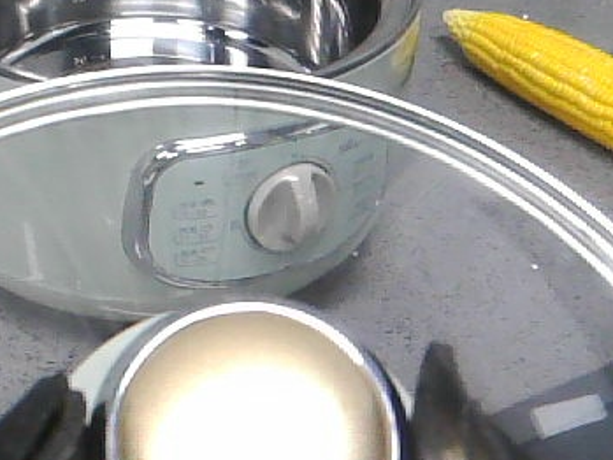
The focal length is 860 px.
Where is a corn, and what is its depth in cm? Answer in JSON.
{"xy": [589, 88], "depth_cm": 52.6}
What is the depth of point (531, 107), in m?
0.574
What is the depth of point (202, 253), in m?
0.345
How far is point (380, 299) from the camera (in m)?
0.427
